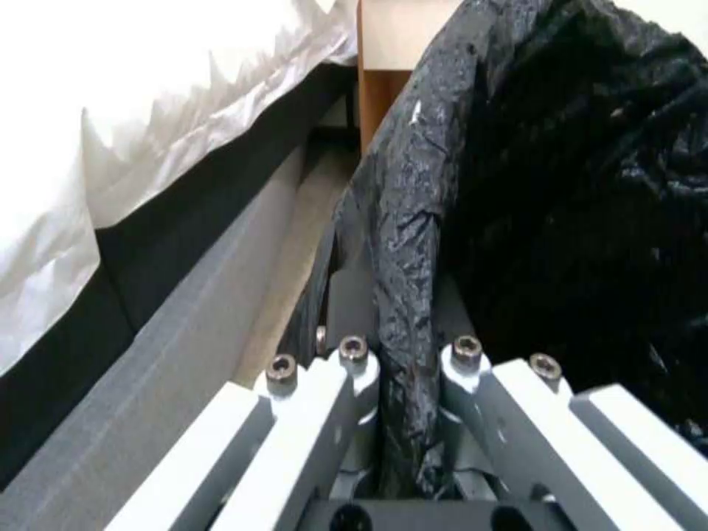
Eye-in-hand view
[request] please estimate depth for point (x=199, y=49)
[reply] Roughly 16.2 inches
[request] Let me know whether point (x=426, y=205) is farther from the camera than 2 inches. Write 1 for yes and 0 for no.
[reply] 1
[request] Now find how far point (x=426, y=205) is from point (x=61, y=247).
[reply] Roughly 12.0 inches
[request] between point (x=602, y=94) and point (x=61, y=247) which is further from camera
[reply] Point (x=61, y=247)
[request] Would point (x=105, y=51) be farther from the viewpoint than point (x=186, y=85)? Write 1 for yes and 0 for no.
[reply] 0
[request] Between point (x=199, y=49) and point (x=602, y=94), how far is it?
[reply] Roughly 16.0 inches
